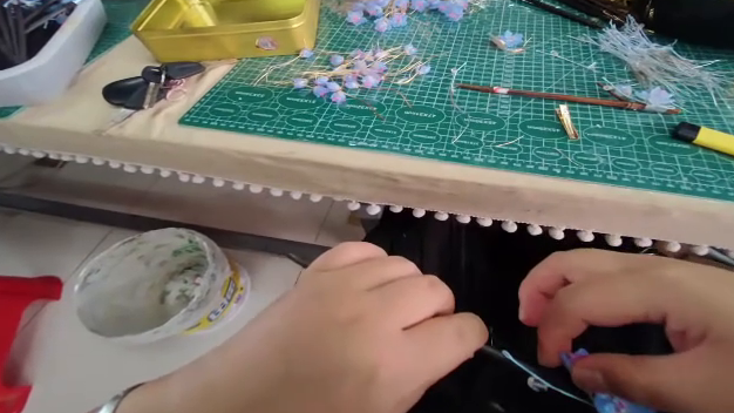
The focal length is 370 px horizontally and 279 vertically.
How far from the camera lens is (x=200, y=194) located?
128.1 centimetres

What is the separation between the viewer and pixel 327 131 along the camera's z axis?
331mm

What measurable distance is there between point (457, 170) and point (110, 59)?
45.7 centimetres

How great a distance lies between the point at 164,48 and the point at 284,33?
0.508 ft

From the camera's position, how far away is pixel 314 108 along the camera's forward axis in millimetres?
347

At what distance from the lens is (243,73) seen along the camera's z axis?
1.262ft

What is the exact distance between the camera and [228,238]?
43.61 inches

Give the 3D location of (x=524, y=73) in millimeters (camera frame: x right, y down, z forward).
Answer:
(165, -180, 349)

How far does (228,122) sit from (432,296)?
281 millimetres

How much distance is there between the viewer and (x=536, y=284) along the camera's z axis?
0.702ft

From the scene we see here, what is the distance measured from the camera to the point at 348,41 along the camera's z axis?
1.312 ft

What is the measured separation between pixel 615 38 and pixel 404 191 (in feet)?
1.071

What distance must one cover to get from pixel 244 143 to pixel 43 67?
250mm

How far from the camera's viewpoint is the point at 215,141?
1.092 feet

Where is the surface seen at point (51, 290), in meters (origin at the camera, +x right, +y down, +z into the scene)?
(-0.875, 0.291, 1.171)

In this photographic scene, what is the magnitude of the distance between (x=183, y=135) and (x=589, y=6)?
523 millimetres

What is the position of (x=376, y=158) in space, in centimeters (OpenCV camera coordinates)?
(0.8, -5.3, 30.5)

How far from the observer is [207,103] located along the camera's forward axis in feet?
1.196
